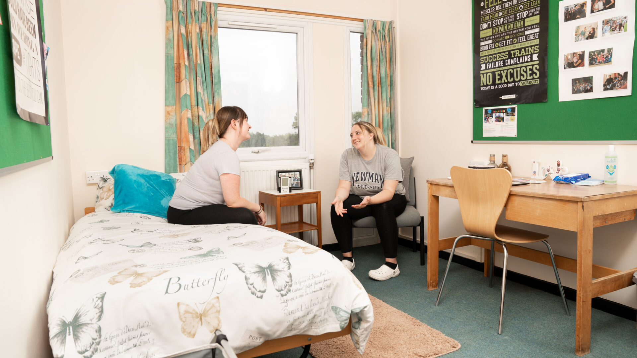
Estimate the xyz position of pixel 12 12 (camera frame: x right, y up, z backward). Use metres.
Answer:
(-0.86, 0.47, -1.11)

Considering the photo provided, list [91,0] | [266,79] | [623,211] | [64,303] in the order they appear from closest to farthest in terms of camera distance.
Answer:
[64,303] < [623,211] < [91,0] < [266,79]

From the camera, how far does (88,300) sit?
1.10 m

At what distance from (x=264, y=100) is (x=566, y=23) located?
7.53ft

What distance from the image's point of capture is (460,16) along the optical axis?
312cm

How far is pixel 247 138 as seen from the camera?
8.43ft

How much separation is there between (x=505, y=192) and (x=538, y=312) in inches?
30.3

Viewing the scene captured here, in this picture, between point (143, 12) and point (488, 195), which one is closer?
point (488, 195)

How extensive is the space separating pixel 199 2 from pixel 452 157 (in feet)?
7.79

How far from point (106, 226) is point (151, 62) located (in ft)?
5.07

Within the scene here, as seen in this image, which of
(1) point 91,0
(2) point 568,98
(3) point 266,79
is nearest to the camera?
(2) point 568,98

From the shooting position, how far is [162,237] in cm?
177

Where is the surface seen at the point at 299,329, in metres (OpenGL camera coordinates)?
(-0.07, -0.51, -1.35)

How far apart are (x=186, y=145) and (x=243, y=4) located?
4.19 feet

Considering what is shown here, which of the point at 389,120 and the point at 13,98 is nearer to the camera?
the point at 13,98

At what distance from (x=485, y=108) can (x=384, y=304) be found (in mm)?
1614

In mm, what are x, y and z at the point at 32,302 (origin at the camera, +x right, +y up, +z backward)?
(-845, -366, -1167)

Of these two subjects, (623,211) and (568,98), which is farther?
(568,98)

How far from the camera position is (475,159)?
3035mm

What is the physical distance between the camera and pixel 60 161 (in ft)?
7.41

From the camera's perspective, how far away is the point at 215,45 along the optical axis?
10.3ft

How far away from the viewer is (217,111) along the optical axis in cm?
280

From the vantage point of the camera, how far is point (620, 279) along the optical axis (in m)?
1.90
